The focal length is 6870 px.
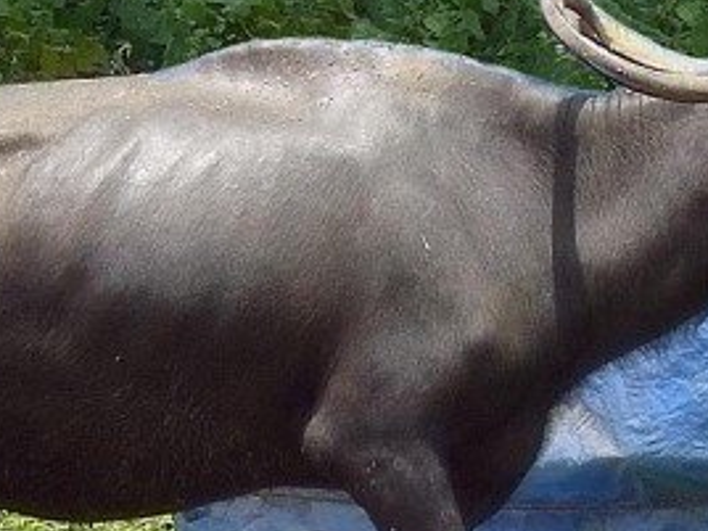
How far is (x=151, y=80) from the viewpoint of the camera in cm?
1647

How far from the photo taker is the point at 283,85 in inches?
642

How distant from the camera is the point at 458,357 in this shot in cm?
1549

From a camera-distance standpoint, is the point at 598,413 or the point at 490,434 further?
the point at 598,413

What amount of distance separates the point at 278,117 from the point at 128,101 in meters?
0.38

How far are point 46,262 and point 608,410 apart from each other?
493 centimetres

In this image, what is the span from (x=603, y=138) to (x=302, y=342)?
3.53 ft

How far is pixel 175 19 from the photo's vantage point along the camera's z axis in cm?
2680

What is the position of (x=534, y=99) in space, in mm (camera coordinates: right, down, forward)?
(432, -398, 16415)

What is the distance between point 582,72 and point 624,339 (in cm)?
1001

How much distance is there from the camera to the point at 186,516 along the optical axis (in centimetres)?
2132

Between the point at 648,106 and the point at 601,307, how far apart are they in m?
0.63

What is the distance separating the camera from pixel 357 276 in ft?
51.1

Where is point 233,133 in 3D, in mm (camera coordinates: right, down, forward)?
(-280, -308, 16025)

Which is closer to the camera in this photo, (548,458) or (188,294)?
(188,294)

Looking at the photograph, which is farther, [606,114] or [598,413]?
[598,413]

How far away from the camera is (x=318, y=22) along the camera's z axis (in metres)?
27.1

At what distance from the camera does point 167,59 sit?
2688 centimetres

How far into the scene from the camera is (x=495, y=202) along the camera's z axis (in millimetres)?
15981

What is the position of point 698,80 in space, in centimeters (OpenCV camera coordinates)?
(79, -42, 1566)

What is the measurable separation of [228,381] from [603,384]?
468 centimetres
